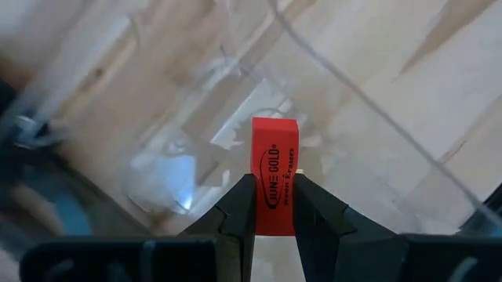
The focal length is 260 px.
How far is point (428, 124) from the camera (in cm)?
20.9
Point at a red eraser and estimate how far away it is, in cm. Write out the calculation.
Location: (273, 176)
Edges: (273, 235), (275, 118)
Size in the image = √((275 - 273)² + (235 - 118)²) = 117 px
Actual size ≈ 4.5 cm
Distance = focal length × actual size / size in the image = 260 × 4.5 / 117 = 10.0 cm
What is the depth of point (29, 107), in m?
0.211
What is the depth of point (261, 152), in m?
0.097
